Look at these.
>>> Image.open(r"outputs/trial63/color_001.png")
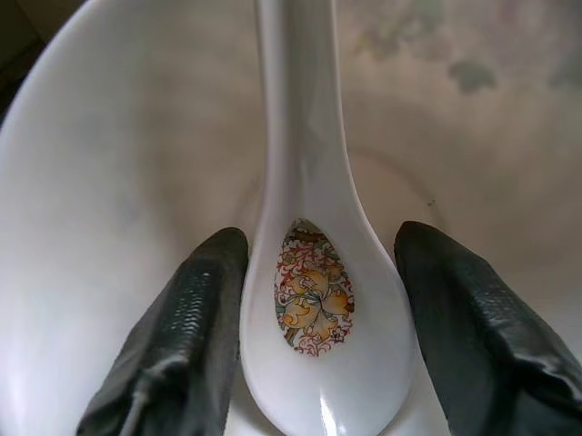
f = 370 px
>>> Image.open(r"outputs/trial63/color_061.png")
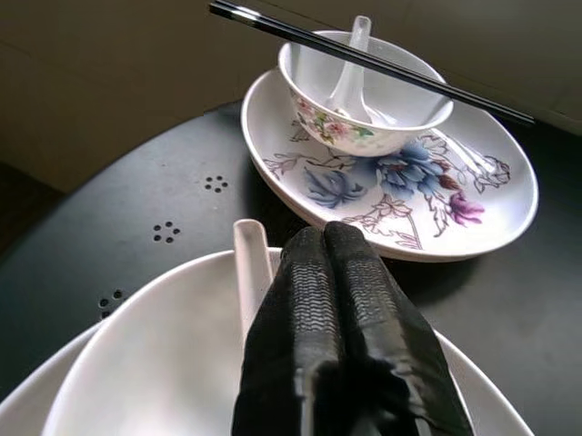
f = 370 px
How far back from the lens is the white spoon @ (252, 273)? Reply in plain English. From the lens, the white spoon @ (252, 273) is about 13.5cm away.
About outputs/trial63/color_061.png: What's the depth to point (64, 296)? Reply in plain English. The distance from the camera to point (64, 296) comes out to 18.4cm.
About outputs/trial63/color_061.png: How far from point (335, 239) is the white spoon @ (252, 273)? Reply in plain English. The distance separating the white spoon @ (252, 273) and point (335, 239) is roughly 5.6cm.
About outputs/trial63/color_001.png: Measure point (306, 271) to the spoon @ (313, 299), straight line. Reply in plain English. Measured point to point, point (306, 271) and the spoon @ (313, 299) are 0.8cm apart.
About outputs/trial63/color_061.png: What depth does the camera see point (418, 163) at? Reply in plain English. From where the picture was taken, point (418, 163) is about 29.9cm away.
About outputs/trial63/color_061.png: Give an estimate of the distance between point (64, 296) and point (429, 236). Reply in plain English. The distance from point (64, 296) to point (429, 236) is 21.9cm.
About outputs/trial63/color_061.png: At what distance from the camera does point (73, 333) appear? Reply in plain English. Seen from the camera, point (73, 333) lies at a depth of 17.3cm.
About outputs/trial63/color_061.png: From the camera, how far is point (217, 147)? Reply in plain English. The z-distance from the camera to point (217, 147) is 27.7cm.
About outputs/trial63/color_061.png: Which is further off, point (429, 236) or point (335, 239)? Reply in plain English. Of point (429, 236) and point (335, 239), the one farther from the camera is point (429, 236).
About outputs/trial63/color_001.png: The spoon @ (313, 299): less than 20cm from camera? Yes.
